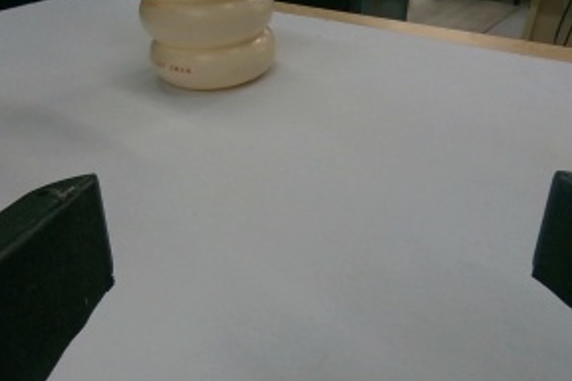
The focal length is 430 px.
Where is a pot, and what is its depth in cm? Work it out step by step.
Position in the image: (209, 28)
Edge pixels: (143, 24), (269, 24)
Span in the image = 269 - 143 = 126 px
Actual span: about 9.2 cm
Depth = focal length * actual span / span in the image = 430 * 9.2 / 126 = 31.4 cm
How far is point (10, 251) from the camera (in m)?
0.061
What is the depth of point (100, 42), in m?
0.444
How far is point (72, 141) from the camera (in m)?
0.283
